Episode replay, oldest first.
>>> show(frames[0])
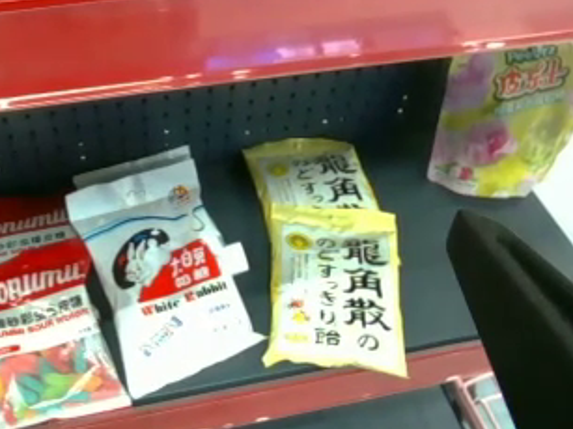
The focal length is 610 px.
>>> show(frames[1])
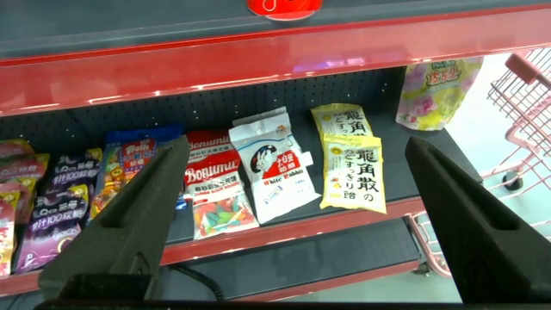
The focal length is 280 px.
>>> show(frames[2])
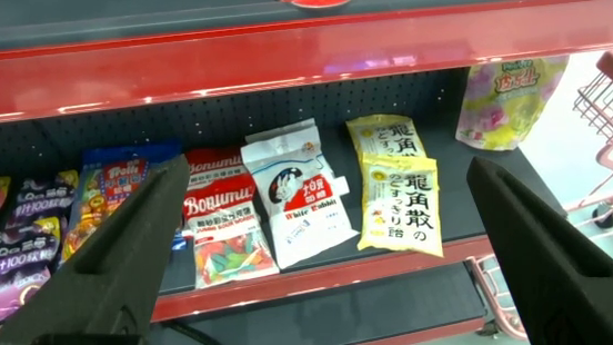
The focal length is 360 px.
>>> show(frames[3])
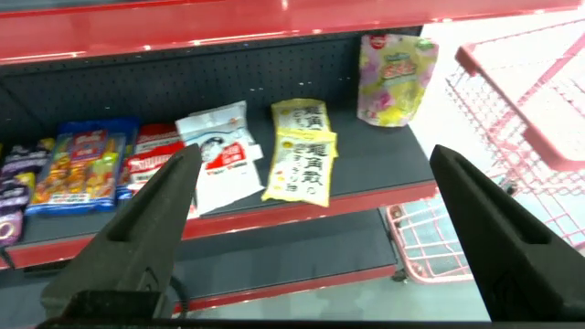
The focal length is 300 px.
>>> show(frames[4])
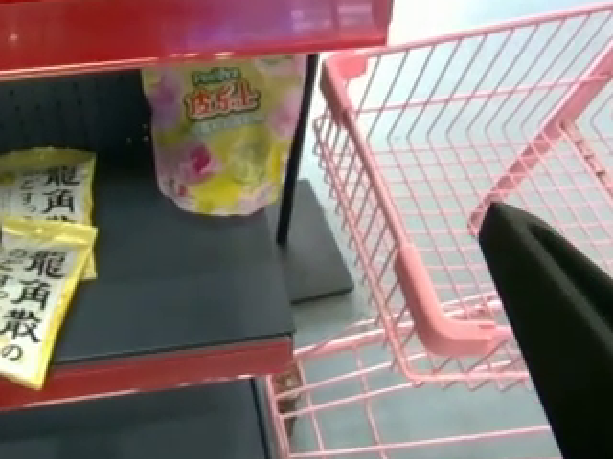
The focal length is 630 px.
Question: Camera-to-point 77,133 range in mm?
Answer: 730 mm

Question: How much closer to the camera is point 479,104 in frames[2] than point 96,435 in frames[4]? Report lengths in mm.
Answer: 256 mm

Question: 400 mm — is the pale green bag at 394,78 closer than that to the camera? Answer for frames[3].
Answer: no

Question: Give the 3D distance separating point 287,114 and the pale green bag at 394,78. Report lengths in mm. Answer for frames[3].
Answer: 254 mm

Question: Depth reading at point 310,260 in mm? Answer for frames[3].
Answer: 940 mm

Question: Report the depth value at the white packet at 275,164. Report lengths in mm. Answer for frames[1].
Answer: 600 mm

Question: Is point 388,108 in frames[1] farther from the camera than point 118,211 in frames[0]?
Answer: yes

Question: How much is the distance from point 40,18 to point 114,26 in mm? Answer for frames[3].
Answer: 57 mm

